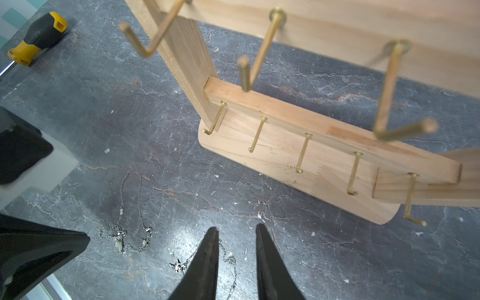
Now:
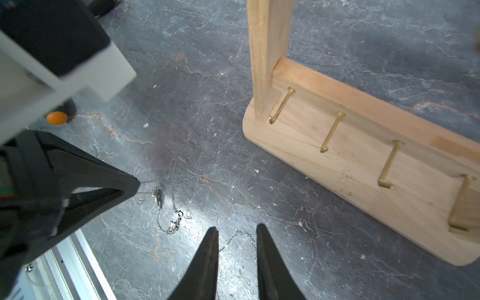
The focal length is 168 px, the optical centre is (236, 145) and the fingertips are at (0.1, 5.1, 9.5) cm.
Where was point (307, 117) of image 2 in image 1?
[253, 120]
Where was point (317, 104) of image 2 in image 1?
[246, 112]
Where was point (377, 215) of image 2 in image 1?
[319, 196]
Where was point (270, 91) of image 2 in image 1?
[210, 105]
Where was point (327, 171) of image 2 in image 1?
[274, 166]
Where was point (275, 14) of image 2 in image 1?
[182, 49]
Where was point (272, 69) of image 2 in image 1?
[203, 88]
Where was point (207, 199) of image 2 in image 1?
[174, 211]
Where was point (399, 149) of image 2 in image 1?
[311, 140]
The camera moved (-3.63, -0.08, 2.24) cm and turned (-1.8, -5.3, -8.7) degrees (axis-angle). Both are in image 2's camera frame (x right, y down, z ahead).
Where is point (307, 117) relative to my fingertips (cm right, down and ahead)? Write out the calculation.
In image 1: (253, 120)
Lens distortion: small
Corrected for the turn = (253, 120) rotated by (1.8, 5.3, 8.7) degrees = (273, 118)
Disparity in x = 273 − 307 = -34 px
Pixels from centre = 273 − 236 = 37 px
Depth = (focal length × move right − pixels from centre × move ahead) / disparity = (168 × (-3.63) − 37 × 2.24) / (-34) = (-609.84 − 82.88) / (-34) = -692.72 / (-34) = 20.4 cm
Right of the camera ≈ 8.7 cm
Down from the camera ≈ -3.2 cm
From the fingertips = (right, down, depth) − fingertips = (8.7, -3.2, 20.4) − (0.1, 5.1, 9.5) = (8.6, -8.3, 10.9) cm
If I closed now, would that point be between the fingertips? no
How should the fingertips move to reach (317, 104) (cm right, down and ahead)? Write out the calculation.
In image 1: (246, 112)
Lens distortion: small
Corrected for the turn = (246, 112) rotated by (1.8, 5.3, 8.7) degrees = (267, 109)
Disparity in x = 267 − 317 = -50 px
Pixels from centre = 267 − 236 = 31 px
Depth = (focal length × move right − pixels from centre × move ahead) / disparity = (168 × (-3.63) − 31 × 2.24) / (-50) = (-609.84 − 69.44) / (-50) = -679.28 / (-50) = 13.6 cm
Right of the camera ≈ 6.6 cm
Down from the camera ≈ -3.1 cm
From the fingertips = (right, down, depth) − fingertips = (6.6, -3.1, 13.6) − (0.1, 5.1, 9.5) = (6.5, -8.2, 4.1) cm
If I closed now, would that point be between the fingertips? no
